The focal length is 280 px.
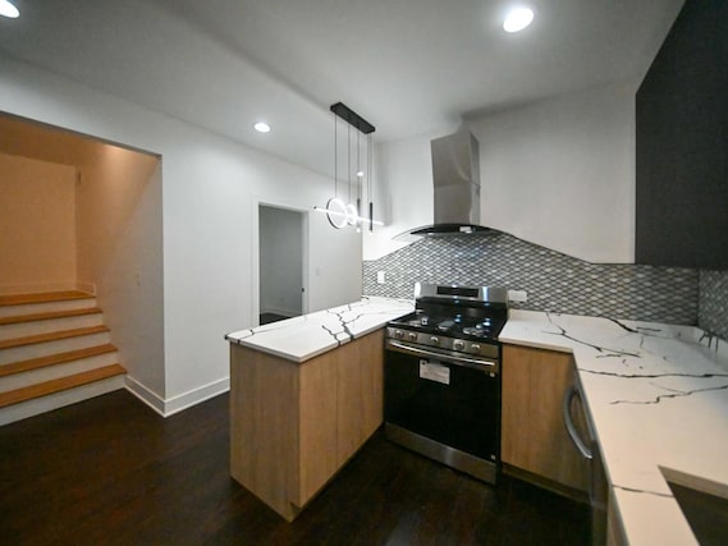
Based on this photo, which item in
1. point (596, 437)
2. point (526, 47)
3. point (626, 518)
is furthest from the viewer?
point (526, 47)

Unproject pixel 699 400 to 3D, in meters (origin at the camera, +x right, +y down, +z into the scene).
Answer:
(1.17, 0.45, 1.06)

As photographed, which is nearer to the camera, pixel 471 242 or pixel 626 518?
pixel 626 518

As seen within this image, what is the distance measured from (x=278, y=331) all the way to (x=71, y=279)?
435cm

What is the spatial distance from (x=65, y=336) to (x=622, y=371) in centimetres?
446

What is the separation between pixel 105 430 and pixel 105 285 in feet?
5.98

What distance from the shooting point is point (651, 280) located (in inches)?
75.8

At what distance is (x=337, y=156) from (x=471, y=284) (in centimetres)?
213

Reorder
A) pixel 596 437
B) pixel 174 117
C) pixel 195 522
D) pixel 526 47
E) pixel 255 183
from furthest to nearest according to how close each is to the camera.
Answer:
pixel 255 183 > pixel 174 117 > pixel 526 47 > pixel 195 522 > pixel 596 437

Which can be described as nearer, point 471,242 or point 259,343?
point 259,343

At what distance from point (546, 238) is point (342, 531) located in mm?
2297

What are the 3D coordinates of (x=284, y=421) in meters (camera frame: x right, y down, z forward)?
(-0.42, 0.76, 1.41)

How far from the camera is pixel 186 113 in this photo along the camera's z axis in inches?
89.2

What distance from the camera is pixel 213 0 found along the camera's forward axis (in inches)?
49.3

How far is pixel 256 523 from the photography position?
4.65 ft

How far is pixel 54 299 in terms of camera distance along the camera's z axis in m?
2.92

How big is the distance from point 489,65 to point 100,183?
13.6 feet

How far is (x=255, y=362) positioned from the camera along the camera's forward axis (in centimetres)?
151

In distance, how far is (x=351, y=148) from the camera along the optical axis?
3.08 meters

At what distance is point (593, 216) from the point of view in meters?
2.08

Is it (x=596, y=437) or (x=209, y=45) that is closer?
(x=596, y=437)

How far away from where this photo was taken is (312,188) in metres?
3.85

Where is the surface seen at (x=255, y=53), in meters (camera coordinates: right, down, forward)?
(-0.65, -1.29, 1.61)
